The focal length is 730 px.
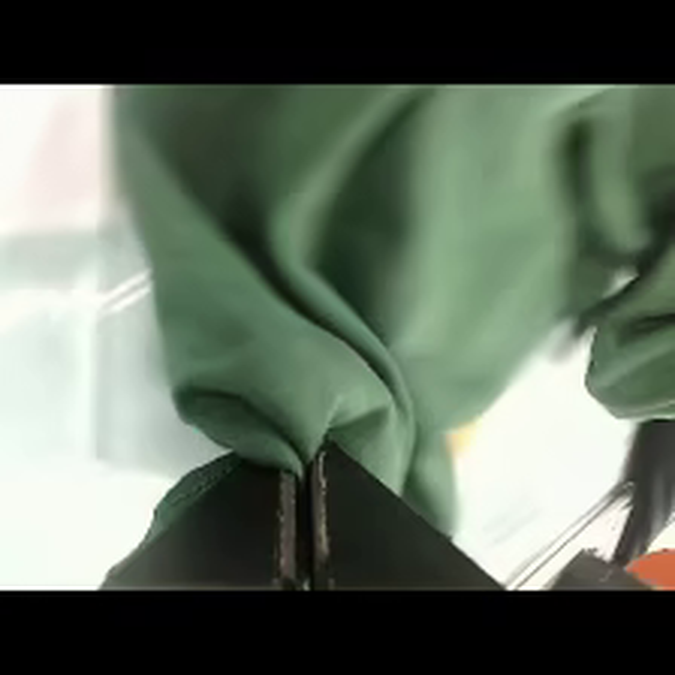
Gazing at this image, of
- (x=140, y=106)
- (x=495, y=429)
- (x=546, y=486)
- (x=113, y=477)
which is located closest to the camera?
(x=140, y=106)

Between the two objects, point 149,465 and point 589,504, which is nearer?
point 149,465

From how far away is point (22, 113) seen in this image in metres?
0.167

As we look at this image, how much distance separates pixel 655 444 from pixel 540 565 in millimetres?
233

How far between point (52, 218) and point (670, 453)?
757 mm

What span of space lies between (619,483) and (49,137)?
0.707 meters

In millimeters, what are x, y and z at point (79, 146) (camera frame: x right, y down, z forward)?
(-58, -51, 181)

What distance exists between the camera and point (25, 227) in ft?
0.590

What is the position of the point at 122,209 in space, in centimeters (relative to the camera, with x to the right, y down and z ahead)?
(-5.3, -3.8, 19.9)

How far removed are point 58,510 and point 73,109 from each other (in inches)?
4.74

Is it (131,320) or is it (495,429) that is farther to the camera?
(495,429)

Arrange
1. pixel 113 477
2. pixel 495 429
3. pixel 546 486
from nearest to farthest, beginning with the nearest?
pixel 113 477
pixel 495 429
pixel 546 486

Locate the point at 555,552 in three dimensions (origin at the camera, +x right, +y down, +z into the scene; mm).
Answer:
(217, 183, 650)

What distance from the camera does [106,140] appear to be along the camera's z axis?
0.611 feet

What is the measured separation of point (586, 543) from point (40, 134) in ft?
2.243

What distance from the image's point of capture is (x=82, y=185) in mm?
186

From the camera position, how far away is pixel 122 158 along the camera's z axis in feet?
0.627

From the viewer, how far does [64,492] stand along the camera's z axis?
0.732 ft

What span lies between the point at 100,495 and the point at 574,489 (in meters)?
0.496

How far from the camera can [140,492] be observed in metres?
0.247

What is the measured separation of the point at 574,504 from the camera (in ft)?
2.110

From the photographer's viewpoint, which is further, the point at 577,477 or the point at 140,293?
the point at 577,477

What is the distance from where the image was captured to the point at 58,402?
209 millimetres
